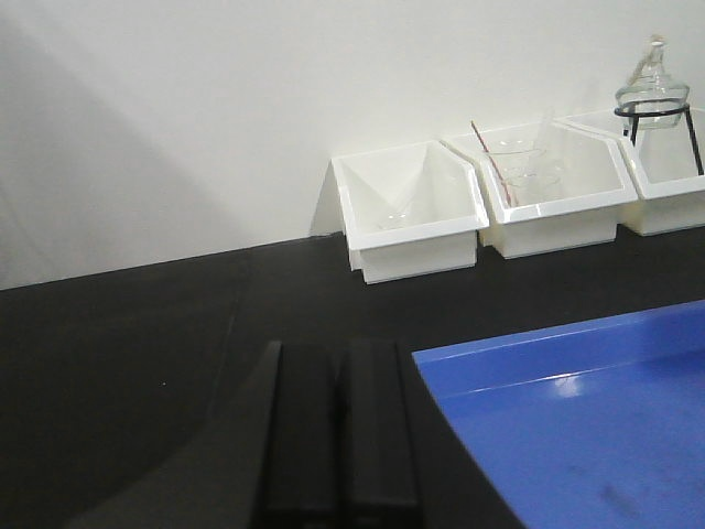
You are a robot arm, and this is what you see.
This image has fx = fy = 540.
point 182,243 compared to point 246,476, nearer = point 246,476
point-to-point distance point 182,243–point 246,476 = 30.3 in
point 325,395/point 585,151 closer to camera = point 325,395
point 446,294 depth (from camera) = 22.7 in
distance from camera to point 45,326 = 26.2 in
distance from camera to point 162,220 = 31.2 in
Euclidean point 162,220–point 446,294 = 17.2 in
